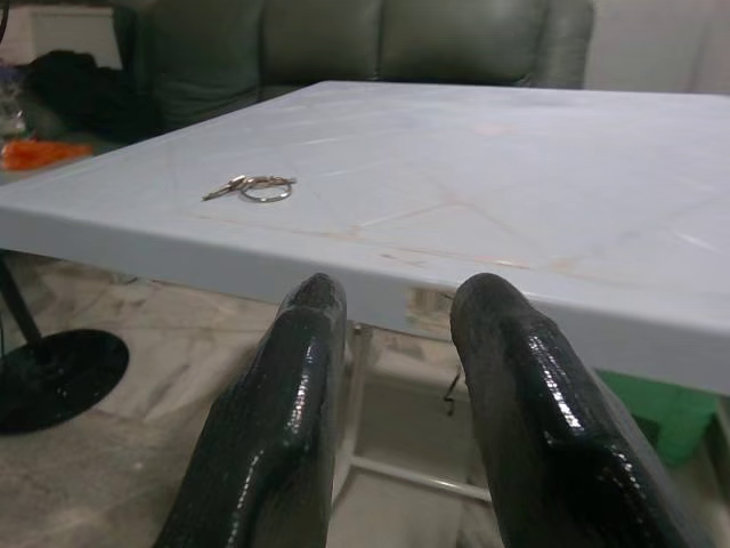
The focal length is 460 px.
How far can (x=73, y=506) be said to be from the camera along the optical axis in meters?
0.907

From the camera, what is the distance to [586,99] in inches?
30.40

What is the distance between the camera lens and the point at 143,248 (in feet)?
1.018

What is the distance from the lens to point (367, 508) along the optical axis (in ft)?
2.915

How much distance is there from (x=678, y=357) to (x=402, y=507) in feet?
2.608

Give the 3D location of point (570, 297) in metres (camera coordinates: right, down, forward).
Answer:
(0.104, 0.014, 0.234)

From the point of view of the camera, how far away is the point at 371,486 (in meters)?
0.927

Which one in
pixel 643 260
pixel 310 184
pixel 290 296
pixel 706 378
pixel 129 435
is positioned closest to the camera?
pixel 290 296

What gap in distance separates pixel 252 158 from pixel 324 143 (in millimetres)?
91

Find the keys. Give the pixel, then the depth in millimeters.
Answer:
[253, 188], 384 millimeters

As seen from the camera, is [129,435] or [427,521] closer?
[427,521]

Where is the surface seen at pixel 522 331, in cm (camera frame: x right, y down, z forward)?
(2.5, 1.0, 7.2)

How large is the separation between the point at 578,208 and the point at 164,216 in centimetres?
30.6

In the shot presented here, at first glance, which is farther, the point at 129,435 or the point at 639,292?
the point at 129,435

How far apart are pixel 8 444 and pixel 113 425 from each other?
218 millimetres

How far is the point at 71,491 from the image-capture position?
3.064 ft

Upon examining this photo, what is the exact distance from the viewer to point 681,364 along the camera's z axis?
0.219m

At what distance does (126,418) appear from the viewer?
3.601 feet
